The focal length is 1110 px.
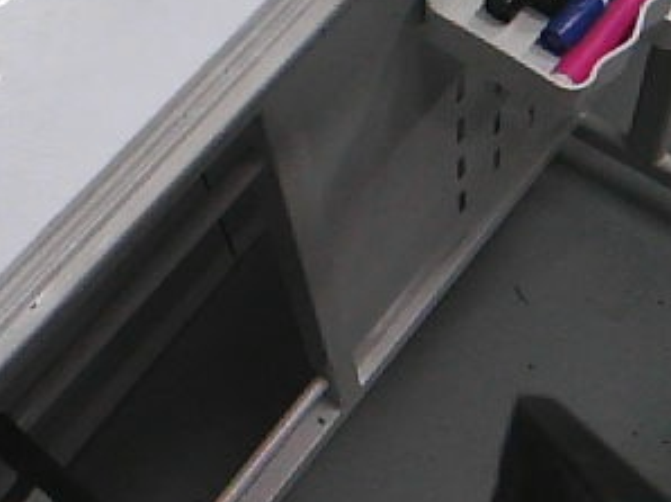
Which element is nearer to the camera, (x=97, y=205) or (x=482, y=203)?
(x=97, y=205)

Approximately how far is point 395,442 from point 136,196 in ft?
2.820

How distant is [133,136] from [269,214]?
7.19 inches

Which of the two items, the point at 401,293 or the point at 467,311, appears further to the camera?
the point at 467,311

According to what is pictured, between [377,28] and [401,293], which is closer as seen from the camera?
[377,28]

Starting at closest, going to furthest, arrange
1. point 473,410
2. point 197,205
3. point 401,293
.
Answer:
1. point 197,205
2. point 401,293
3. point 473,410

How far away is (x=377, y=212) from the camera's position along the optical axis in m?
0.601

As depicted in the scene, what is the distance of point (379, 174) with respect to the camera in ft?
1.869

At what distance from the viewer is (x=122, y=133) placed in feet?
1.017

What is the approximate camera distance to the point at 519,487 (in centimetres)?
10.9

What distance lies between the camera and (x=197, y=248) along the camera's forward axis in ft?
1.521

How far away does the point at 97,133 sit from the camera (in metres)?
0.306

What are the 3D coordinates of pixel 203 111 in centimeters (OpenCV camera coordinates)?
(-3.8, -4.1, 31.9)

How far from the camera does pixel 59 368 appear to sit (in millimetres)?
421

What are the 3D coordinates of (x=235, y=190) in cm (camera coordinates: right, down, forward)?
(-4.0, -2.4, 44.0)

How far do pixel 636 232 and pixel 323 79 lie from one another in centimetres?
83.8

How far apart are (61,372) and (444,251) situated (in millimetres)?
385

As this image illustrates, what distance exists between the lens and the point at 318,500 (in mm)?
1119

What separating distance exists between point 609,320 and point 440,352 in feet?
0.573

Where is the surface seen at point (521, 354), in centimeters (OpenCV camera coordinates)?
(18.8, 10.4, 117.1)

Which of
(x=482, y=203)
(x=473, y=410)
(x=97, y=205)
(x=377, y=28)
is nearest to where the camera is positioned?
(x=97, y=205)

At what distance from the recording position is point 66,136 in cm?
30.1

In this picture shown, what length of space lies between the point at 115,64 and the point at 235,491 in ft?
1.363
